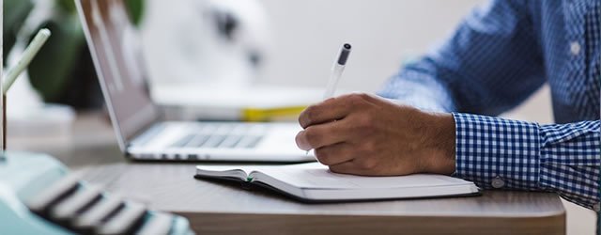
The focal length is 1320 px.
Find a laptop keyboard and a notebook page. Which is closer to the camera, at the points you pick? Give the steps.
Laptop keyboard: at (222, 135), depth: about 164.6 cm
Notebook page: at (350, 181), depth: about 121.3 cm
Depths: 121.3 < 164.6
Closer: notebook page
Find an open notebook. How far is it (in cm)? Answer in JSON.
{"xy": [336, 182], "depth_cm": 120.0}
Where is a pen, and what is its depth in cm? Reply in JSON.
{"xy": [336, 71], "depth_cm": 133.1}
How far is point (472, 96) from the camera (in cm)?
186.3
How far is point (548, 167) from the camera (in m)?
1.271
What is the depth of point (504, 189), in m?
1.265
